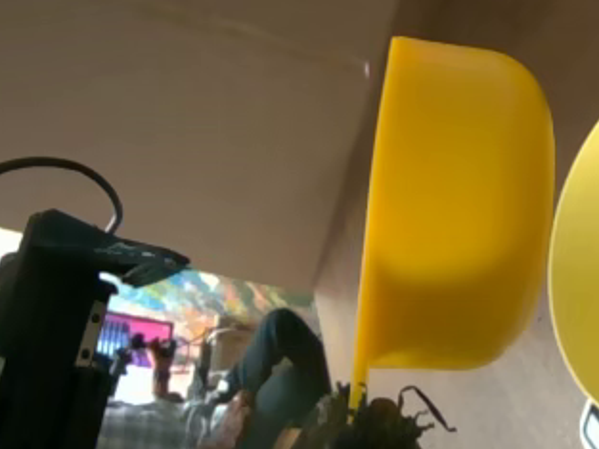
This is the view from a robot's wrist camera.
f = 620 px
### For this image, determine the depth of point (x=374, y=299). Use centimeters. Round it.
9 centimeters or so.

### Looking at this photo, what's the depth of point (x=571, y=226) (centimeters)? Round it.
Looks like 24 centimeters.

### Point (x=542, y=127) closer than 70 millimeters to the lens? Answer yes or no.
No.

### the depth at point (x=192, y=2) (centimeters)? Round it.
88 centimeters from the camera.

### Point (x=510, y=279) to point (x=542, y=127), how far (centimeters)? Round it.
Just about 3 centimeters.

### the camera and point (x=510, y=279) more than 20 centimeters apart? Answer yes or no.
No.

